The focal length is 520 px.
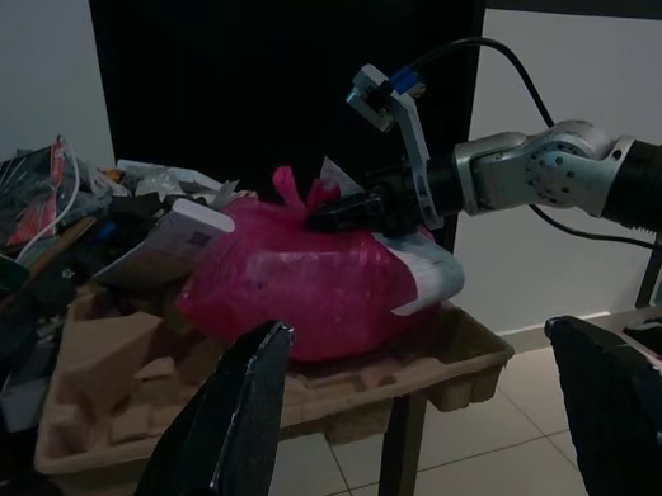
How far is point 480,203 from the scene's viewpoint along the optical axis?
0.407 m

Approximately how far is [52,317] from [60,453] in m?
0.152

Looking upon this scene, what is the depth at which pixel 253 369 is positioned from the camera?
8.6cm

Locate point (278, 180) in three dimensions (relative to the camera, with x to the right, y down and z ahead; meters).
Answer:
(-0.047, -0.062, 0.484)

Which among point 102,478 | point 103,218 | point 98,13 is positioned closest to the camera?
point 102,478

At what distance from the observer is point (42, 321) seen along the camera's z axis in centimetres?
46.3

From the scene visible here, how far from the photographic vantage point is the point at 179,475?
0.067 meters

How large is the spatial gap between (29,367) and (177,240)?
152mm

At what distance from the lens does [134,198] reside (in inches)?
22.02

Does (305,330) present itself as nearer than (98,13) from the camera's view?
Yes

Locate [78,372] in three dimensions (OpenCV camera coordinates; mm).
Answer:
(-184, 91, 387)

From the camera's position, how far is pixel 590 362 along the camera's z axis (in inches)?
3.43

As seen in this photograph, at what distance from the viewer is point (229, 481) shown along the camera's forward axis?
0.070m

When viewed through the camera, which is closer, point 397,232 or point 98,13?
point 397,232

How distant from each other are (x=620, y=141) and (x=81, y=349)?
418 millimetres

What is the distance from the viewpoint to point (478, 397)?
458 mm

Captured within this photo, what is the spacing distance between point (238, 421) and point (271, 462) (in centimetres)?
2.0

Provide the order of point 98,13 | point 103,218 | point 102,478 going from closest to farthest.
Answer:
point 102,478 < point 103,218 < point 98,13

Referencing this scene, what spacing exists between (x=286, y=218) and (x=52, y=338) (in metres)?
0.223

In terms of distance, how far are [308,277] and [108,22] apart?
71.6cm

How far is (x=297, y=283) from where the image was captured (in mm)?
414

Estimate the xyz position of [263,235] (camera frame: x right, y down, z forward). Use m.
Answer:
(-0.055, -0.010, 0.432)
